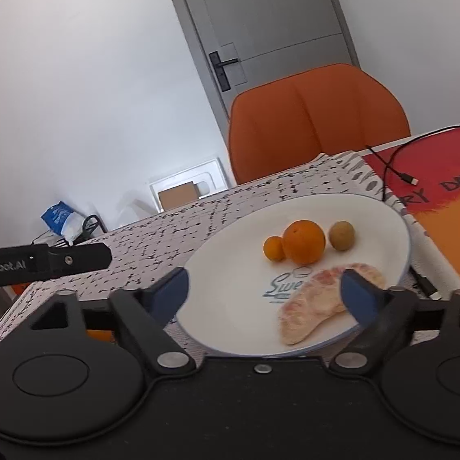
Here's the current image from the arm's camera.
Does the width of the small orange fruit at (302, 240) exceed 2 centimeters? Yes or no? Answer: yes
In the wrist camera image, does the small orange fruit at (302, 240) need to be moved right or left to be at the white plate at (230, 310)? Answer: left
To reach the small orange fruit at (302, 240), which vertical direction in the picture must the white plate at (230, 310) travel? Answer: up
